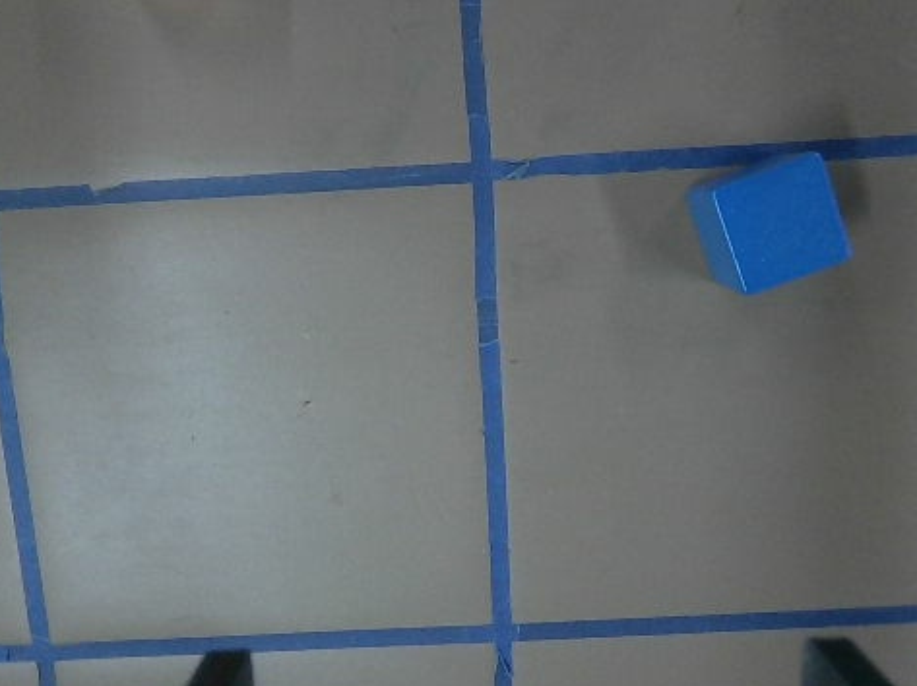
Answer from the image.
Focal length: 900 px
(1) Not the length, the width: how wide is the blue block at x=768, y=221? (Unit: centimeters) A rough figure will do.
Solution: Approx. 6 centimetres.
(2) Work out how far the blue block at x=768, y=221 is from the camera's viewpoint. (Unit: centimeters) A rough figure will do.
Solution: Approx. 39 centimetres.
